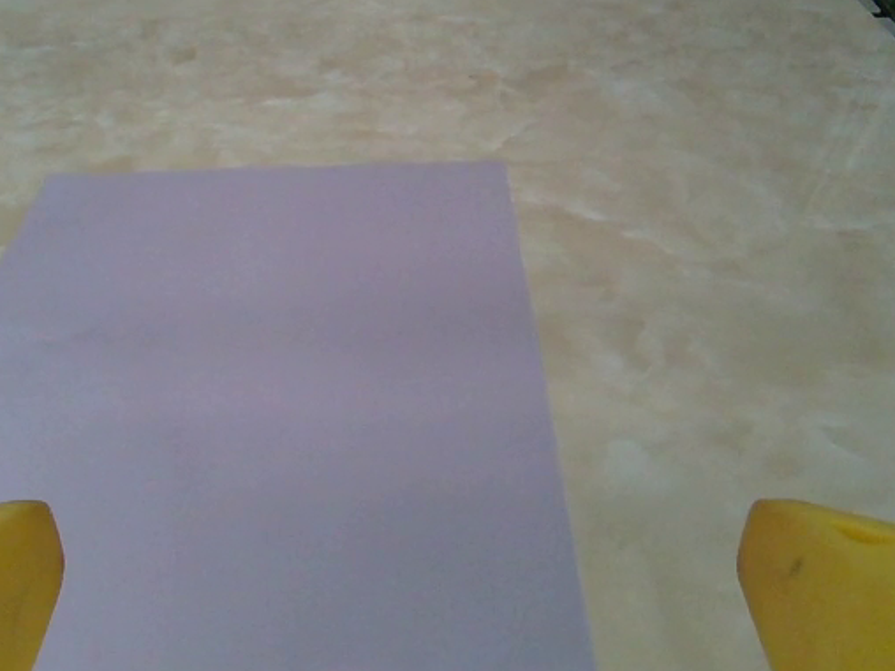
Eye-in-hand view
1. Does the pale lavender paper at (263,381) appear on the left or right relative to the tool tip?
Left.
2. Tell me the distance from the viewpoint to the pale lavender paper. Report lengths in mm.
219 mm.
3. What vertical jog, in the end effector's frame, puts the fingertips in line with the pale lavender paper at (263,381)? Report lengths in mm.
Down 53 mm.
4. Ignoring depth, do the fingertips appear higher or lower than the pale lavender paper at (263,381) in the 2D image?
Lower.
